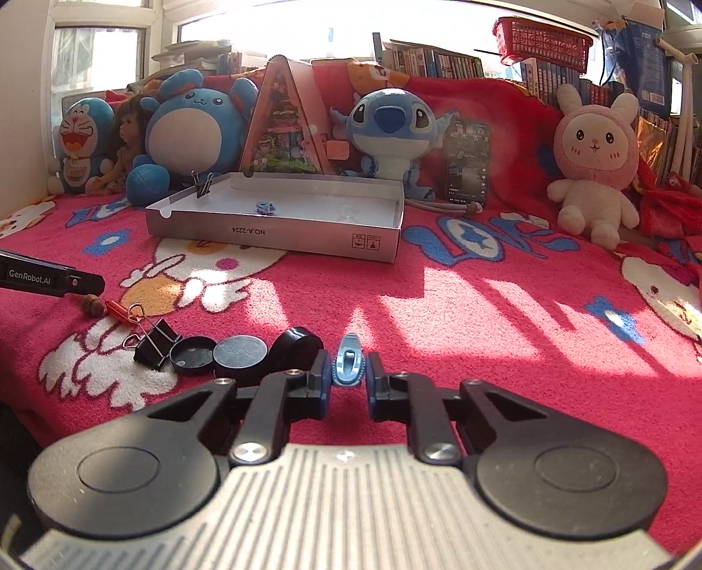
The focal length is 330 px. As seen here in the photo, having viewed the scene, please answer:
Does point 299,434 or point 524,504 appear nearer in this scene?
point 524,504

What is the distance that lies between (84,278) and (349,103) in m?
0.538

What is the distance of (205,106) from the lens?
490 millimetres

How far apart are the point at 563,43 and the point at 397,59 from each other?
0.364 m

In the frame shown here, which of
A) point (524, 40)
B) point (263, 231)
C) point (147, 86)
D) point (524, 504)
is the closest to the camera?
point (524, 504)

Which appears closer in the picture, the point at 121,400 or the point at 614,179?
the point at 121,400

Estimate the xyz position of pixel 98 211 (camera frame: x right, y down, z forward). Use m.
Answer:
(-0.432, -0.118, 0.437)

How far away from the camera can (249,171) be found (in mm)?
556

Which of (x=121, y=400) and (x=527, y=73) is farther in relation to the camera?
(x=527, y=73)

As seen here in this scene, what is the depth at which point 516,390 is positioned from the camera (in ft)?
0.565

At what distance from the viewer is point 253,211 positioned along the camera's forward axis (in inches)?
16.95

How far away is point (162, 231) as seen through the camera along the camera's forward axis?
345 millimetres

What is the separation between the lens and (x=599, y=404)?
15.4 cm

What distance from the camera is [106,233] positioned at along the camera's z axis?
0.357 metres

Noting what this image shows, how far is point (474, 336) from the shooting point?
0.721 feet

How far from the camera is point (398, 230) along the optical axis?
0.300m

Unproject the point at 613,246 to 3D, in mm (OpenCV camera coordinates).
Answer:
(404, -50, 373)

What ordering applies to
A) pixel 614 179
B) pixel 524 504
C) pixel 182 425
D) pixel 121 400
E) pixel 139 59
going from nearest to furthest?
pixel 524 504 < pixel 182 425 < pixel 121 400 < pixel 614 179 < pixel 139 59

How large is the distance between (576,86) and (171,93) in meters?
0.799

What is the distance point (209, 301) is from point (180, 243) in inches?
5.30

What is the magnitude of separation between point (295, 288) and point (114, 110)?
0.722m

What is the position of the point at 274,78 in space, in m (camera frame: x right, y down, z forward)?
(-0.123, -0.338, 0.466)

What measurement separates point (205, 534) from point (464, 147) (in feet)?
1.995
